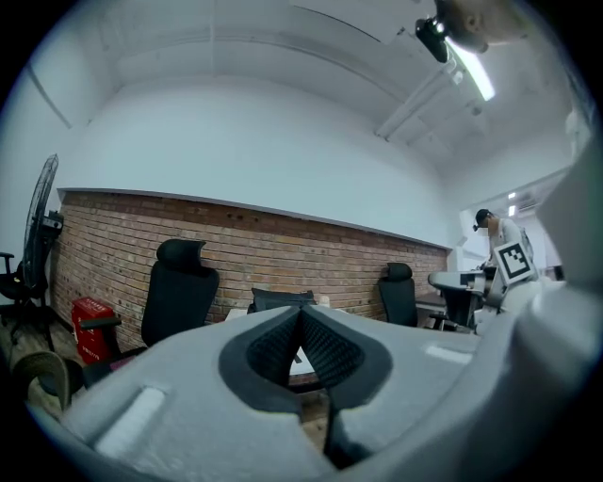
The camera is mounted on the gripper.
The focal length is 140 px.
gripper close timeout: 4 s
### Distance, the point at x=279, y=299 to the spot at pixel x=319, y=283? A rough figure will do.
20 inches

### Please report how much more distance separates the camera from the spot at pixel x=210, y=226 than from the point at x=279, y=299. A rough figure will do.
10 inches

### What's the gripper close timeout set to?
The gripper close timeout is 4 s.

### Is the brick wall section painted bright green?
No, it's brownish-red brick.

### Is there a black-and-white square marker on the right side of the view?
Yes, there's a black-and-white square marker on the right.

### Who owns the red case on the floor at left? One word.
Unknown

